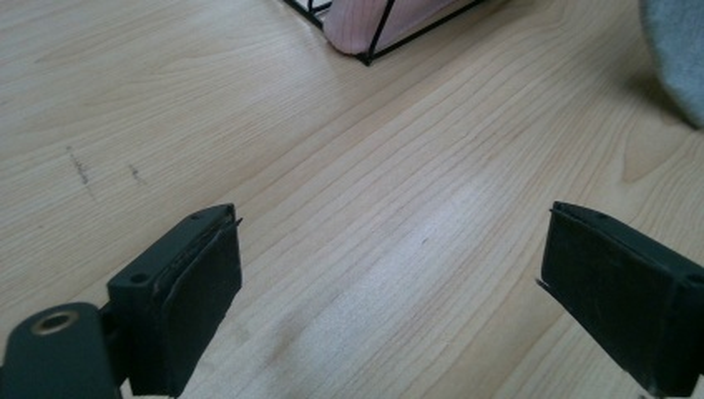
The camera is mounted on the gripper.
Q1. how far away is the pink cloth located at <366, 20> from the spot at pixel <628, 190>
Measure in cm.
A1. approx. 16.7 centimeters

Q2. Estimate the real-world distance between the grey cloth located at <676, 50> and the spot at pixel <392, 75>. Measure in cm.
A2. approx. 14.8 centimeters

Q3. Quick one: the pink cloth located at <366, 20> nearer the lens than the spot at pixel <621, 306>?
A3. no

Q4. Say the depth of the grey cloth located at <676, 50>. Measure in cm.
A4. approx. 18.6 centimeters

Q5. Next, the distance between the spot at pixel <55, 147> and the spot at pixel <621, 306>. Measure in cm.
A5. approx. 24.3 centimeters

